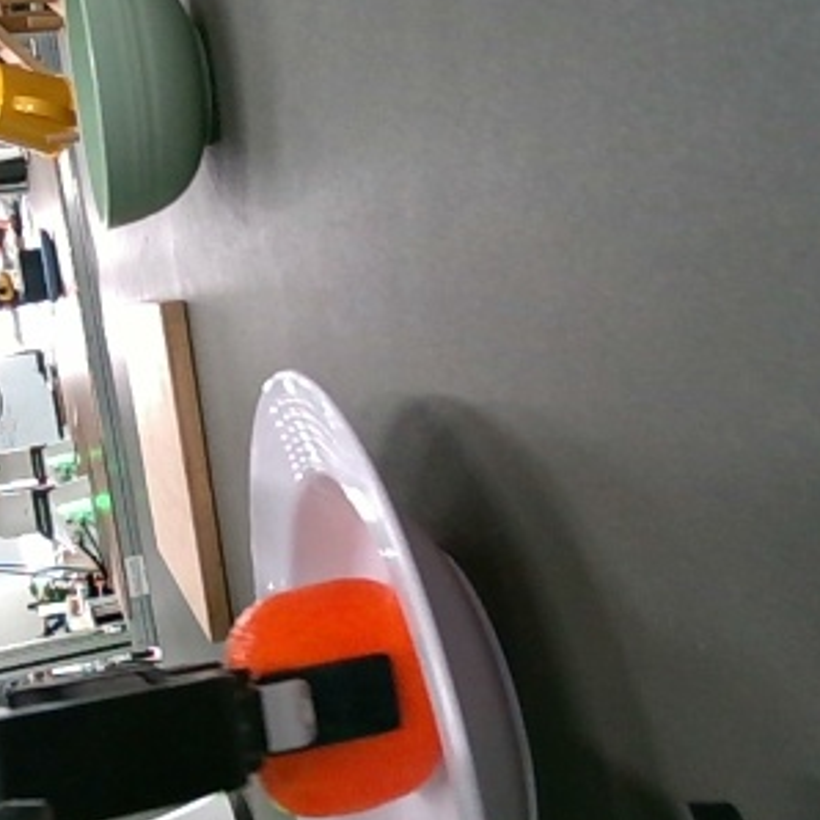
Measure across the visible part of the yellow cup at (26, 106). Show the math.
Physical span ≈ 6.5 cm
Endpoints: (17, 144), (35, 72)
Apparent span = √((35 - 17)² + (144 - 72)²) = 74 px
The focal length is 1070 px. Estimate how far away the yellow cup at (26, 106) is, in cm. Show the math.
Depth = focal length · physical span / apparent span = 1070 · 6.5 / 74 = 94.0 cm
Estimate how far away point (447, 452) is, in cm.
29.3
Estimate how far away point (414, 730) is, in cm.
28.0
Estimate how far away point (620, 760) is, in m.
0.226
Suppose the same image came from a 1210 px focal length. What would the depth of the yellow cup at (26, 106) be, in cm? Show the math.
Depth = focal length · physical span / apparent span = 1210 · 6.5 / 74 = 106.3 cm
